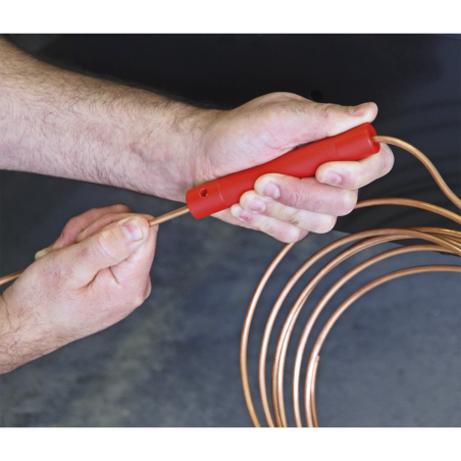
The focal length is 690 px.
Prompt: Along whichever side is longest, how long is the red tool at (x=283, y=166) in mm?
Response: 130

